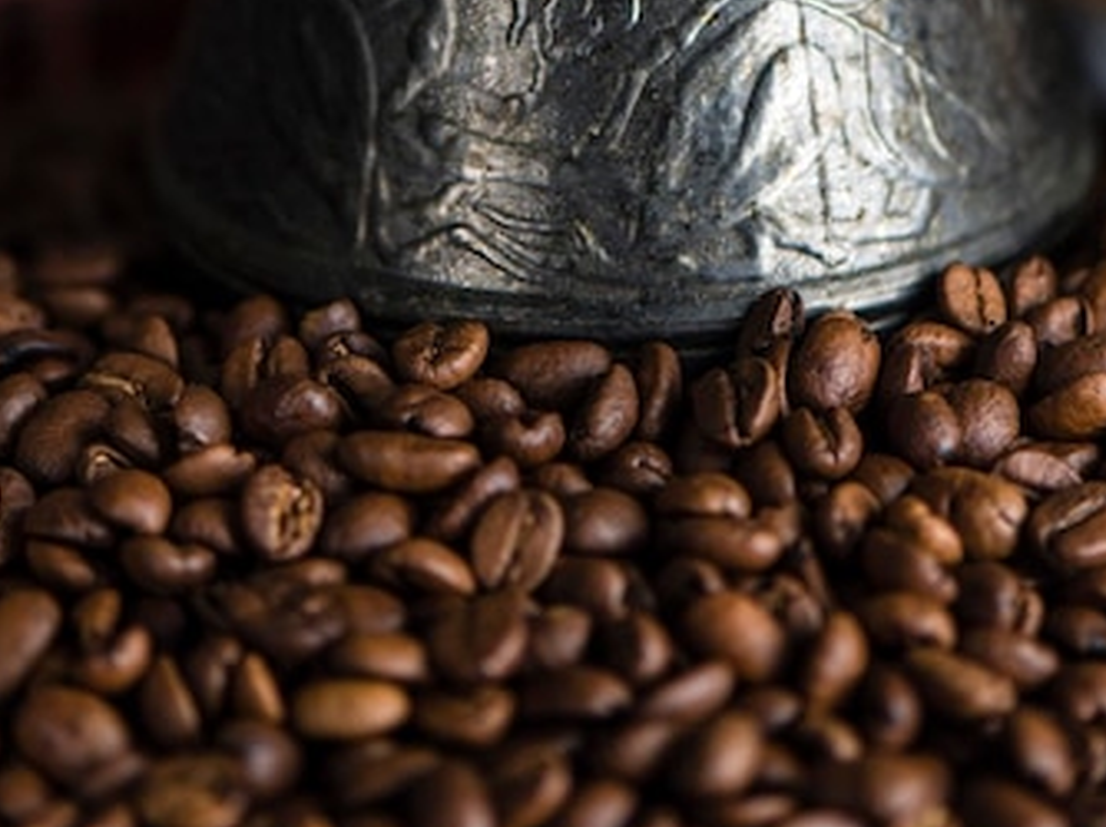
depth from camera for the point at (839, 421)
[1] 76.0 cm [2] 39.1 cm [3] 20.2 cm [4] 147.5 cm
2
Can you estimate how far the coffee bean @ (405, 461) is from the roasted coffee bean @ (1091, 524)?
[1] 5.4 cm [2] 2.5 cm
1
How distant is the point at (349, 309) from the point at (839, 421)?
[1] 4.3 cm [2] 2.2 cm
1
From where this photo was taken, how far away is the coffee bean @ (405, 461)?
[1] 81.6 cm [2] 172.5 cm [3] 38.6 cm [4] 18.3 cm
3
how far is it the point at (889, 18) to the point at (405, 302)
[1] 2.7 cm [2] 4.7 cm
2
